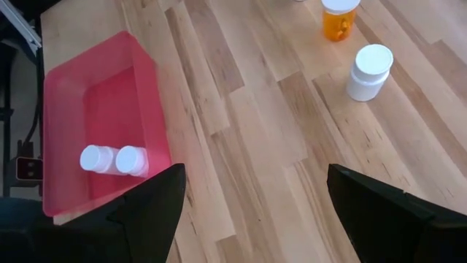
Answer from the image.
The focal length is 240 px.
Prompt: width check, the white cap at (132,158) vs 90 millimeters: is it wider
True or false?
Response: false

